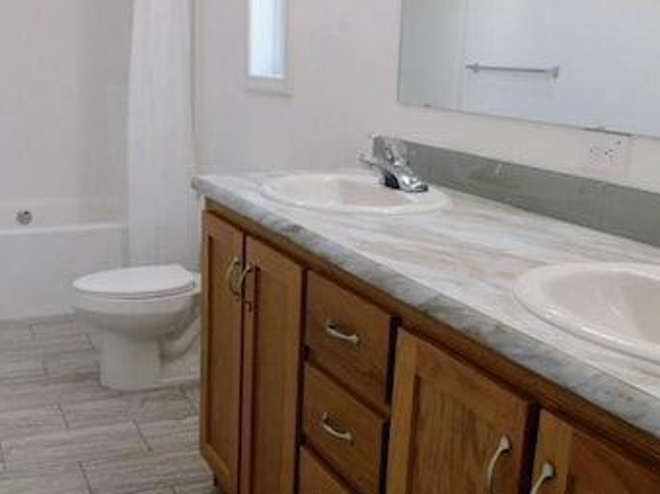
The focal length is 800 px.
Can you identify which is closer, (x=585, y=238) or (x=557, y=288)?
(x=557, y=288)

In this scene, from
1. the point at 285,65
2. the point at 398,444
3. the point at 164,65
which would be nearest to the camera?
the point at 398,444

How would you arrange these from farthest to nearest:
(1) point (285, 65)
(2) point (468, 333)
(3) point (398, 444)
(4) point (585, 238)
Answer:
1. (1) point (285, 65)
2. (4) point (585, 238)
3. (3) point (398, 444)
4. (2) point (468, 333)

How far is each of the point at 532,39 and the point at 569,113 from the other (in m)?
0.21

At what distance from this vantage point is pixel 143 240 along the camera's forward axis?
11.7 ft

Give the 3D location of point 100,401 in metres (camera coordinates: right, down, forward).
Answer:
(-0.86, 0.58, 2.91)

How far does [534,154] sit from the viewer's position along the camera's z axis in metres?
1.87

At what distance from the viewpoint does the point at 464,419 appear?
1195mm

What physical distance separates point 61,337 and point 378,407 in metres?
2.48

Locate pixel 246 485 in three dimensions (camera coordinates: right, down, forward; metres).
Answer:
(-0.22, 0.60, 2.03)

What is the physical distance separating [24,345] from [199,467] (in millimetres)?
1322

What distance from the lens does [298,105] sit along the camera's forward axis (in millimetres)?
2664

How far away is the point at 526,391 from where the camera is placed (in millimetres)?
1080

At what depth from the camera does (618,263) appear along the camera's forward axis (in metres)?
1.40

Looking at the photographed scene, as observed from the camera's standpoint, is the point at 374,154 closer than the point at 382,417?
No

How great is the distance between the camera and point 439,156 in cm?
214

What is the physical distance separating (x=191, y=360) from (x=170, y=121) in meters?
1.09

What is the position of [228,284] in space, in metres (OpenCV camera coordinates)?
(-0.26, 0.10, 2.02)

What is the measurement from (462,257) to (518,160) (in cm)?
58

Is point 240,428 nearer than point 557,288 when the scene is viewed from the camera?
No

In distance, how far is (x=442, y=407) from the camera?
124 cm

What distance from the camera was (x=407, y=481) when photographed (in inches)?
52.8

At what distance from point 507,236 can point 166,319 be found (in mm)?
1667
